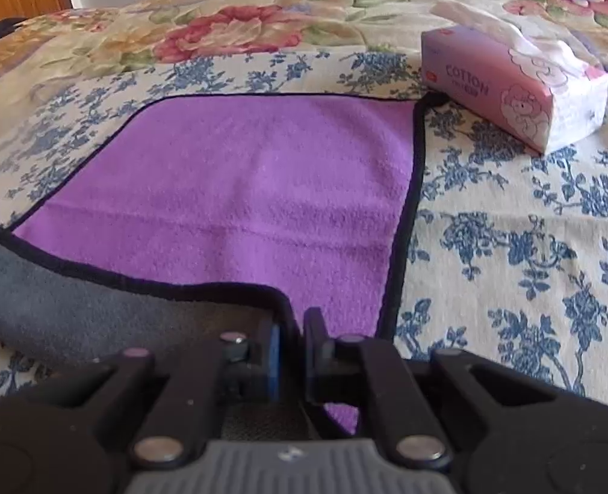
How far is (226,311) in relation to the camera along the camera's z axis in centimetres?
16.1

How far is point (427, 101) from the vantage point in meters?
0.36

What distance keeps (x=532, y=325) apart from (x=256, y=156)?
227mm

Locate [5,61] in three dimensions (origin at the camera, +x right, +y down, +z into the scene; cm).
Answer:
(-58.9, -35.5, 67.7)

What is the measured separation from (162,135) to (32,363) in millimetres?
236

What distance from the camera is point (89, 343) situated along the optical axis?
0.559ft

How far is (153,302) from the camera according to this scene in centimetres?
17.2

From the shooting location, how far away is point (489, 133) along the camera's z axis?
33.0cm

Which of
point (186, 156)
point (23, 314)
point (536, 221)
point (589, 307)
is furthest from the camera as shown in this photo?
point (186, 156)

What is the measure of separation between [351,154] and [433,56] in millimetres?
136

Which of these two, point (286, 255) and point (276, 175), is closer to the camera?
point (286, 255)

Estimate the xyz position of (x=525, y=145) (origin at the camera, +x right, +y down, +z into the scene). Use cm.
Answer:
(17.4, -7.6, 31.2)

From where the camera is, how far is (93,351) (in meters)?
0.17

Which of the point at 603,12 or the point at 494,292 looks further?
the point at 603,12

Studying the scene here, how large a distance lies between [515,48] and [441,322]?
0.688 ft

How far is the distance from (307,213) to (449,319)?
0.354ft

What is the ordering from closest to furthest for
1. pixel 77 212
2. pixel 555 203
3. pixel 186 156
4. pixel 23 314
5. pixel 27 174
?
1. pixel 23 314
2. pixel 555 203
3. pixel 77 212
4. pixel 186 156
5. pixel 27 174

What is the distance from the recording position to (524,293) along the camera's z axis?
0.713 ft

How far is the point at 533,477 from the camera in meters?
0.05

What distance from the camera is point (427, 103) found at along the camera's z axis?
361 mm

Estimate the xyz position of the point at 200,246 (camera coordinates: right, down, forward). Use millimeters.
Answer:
(-62, 0, 266)

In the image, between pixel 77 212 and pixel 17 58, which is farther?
pixel 17 58

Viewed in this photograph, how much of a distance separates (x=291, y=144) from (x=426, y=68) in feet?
0.51
